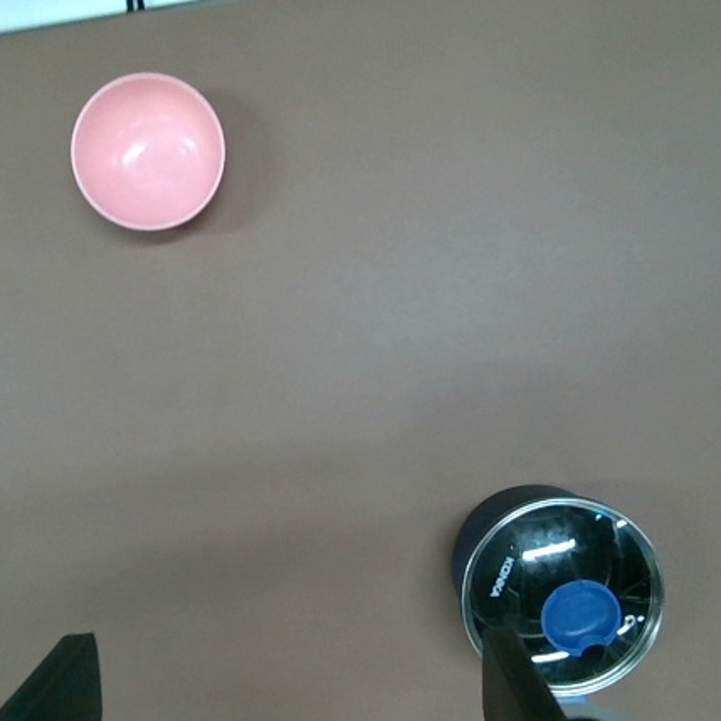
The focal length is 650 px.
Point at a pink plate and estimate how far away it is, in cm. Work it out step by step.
Position in the image: (147, 147)
Endpoints: (147, 73), (147, 229)
Apparent size = 229 − 73 = 156 px
Physical size ≈ 14.0 cm
Distance = focal length × physical size / apparent size = 650 × 14.0 / 156 = 58.3 cm
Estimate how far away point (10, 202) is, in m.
0.632
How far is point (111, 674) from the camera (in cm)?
65.1
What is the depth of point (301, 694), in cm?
64.8
